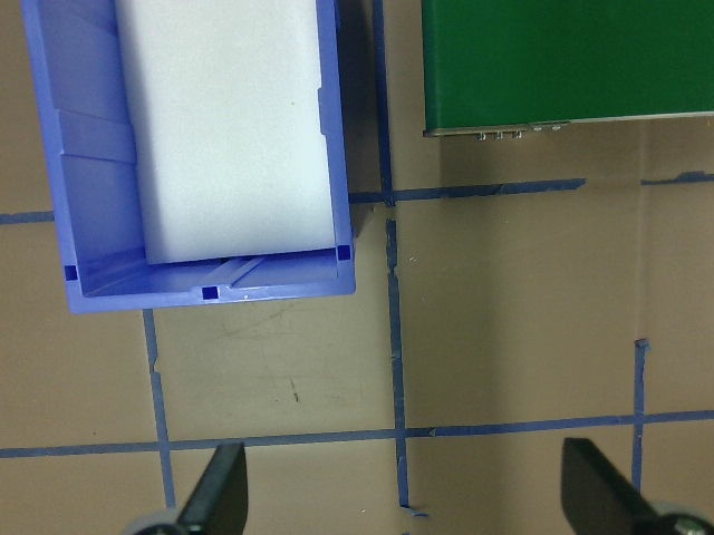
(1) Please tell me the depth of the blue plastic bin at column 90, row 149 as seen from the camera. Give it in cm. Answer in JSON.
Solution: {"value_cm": 38}
